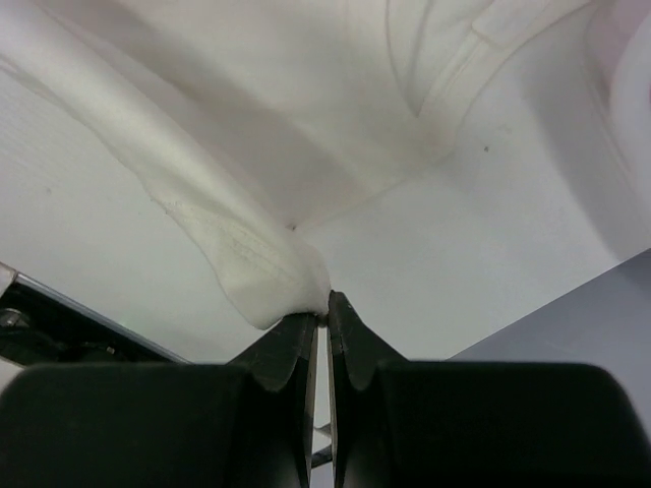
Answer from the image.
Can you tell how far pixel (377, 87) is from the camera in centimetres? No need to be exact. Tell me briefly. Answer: Along the camera's viewing axis, pixel (377, 87) is 24 centimetres out.
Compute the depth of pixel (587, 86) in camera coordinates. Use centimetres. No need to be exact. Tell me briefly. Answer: By my estimate, pixel (587, 86) is 25 centimetres from the camera.
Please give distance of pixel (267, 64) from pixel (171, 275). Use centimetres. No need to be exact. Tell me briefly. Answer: Pixel (267, 64) and pixel (171, 275) sit about 19 centimetres from each other.
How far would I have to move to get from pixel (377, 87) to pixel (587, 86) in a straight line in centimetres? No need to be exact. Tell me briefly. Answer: Pixel (377, 87) and pixel (587, 86) are 13 centimetres apart.
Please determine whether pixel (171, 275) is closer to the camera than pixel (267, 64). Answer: no
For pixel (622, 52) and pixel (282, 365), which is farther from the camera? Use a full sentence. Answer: When pixel (622, 52) and pixel (282, 365) are compared by camera distance, the farther is pixel (622, 52).
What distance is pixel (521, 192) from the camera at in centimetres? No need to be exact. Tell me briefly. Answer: From the lens, pixel (521, 192) is about 29 centimetres away.
